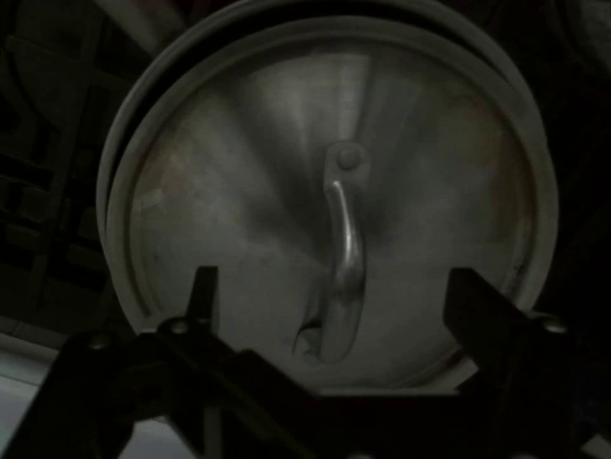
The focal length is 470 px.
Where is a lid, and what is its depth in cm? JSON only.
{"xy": [330, 87], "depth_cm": 18.0}
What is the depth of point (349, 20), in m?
0.167
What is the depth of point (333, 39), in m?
0.172
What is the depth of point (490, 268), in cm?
21.2
